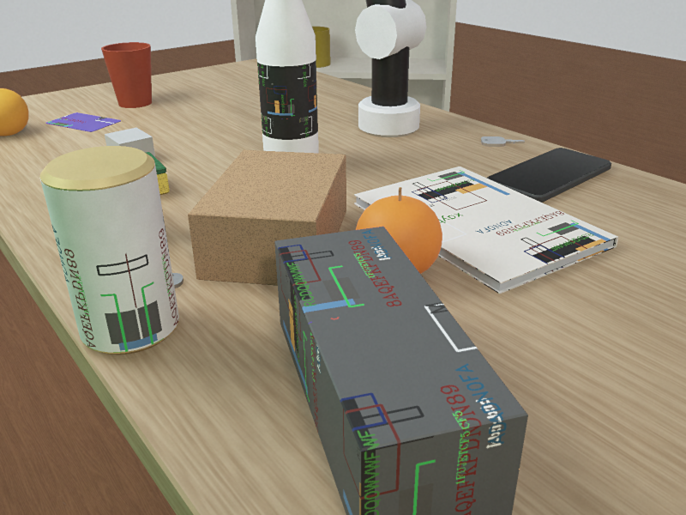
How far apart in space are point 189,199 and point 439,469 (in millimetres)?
439

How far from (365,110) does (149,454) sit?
0.55m

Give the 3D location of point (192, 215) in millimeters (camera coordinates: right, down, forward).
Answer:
(-111, -31, 482)

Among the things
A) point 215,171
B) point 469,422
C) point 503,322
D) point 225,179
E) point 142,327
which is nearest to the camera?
point 469,422

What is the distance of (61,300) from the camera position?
48.4cm

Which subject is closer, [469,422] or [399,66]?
[469,422]

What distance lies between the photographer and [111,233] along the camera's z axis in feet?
1.25

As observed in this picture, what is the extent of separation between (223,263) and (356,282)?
0.16 meters

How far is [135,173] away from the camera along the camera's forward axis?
14.97 inches

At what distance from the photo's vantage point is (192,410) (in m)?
0.38

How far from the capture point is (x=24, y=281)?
1.811ft

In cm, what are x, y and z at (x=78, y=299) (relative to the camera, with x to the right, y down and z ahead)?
(-16.5, 2.6, 40.7)

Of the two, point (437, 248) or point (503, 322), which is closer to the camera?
point (503, 322)

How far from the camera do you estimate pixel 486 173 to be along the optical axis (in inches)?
27.44

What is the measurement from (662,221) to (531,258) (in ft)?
0.55

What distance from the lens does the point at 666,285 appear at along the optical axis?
0.49m

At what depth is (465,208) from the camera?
59.7 cm
